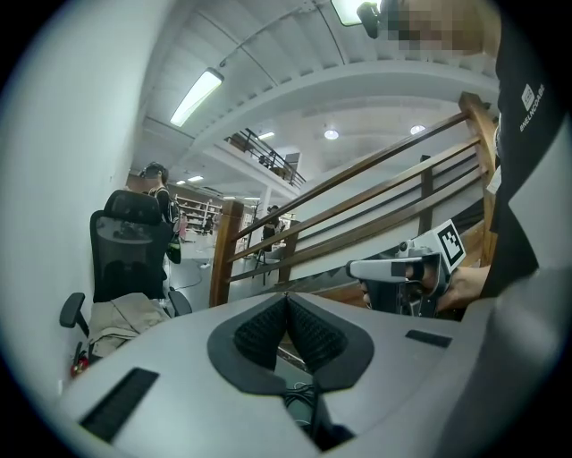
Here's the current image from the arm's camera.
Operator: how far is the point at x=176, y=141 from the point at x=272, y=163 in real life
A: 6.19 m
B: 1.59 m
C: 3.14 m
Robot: C
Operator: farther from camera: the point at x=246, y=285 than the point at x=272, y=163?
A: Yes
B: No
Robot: B
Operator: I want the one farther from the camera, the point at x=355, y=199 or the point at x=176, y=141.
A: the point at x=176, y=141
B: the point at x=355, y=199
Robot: A
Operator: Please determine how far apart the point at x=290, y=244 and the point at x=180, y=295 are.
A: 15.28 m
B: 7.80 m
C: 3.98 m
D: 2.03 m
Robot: D
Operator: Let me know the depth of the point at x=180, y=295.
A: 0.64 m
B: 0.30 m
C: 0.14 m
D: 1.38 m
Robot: A
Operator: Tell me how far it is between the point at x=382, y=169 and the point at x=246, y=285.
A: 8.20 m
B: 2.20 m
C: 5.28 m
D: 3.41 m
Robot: D
